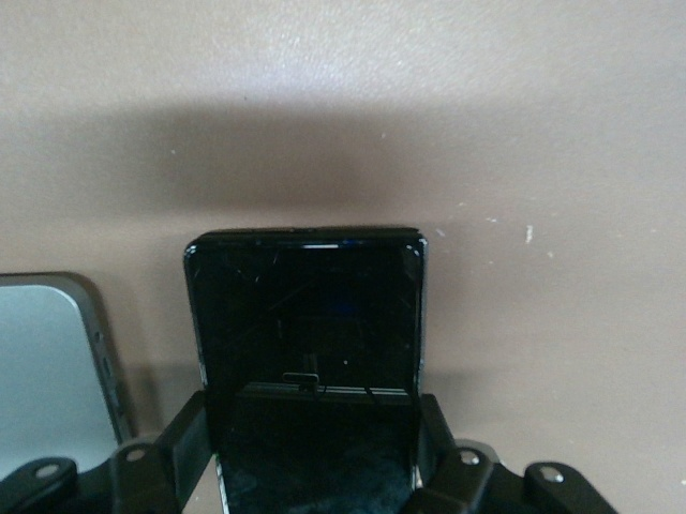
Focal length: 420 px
The camera is separated from pixel 189,247 by 12 centimetres.
Looking through the camera, pixel 504,159 is about 13 centimetres away.
A string stretched from pixel 83,123 to pixel 255,236 would measure 6 centimetres.
Looking through the camera, pixel 234,423 is about 14 centimetres away.
The photo places pixel 197,270 at a depth of 12 centimetres.
The distance from the camera to pixel 255,236 is 12 centimetres.
The z-distance from the camera to pixel 83,123 is 12 centimetres.
